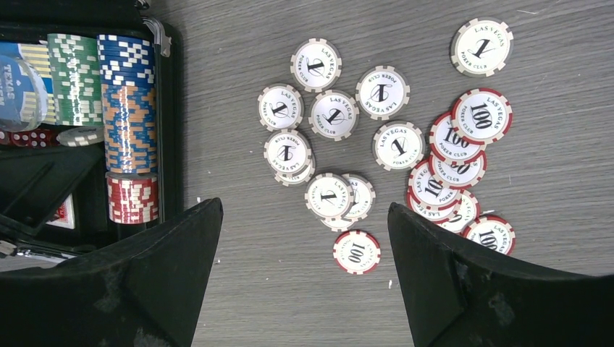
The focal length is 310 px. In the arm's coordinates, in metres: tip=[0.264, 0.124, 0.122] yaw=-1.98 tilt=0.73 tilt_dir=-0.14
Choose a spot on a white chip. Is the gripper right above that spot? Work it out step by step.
White chip: pixel (333, 117)
Where the gripper would land: (334, 172)
Error right in the image ≈ -0.003 m
Error up in the image ≈ 0.043 m
Image right, in the arm's axes = (cos(yaw), sin(yaw)) = (cos(-1.98), sin(-1.98)) = (-0.398, -0.917)
Image up, in the arm's axes = (-sin(yaw), cos(yaw)) = (0.917, -0.398)
Move = error right * image right + error up * image up = -0.003 * (-0.398, -0.917) + 0.043 * (0.917, -0.398) = (0.041, -0.014) m
Target = tip + move = (0.264, 0.124) + (0.041, -0.014) = (0.305, 0.110) m
Length of the move = sqrt(0.041^2 + (-0.014)^2) = 0.043 m
Lined up (within 0.02 m)? 0.043 >= 0.02, so no
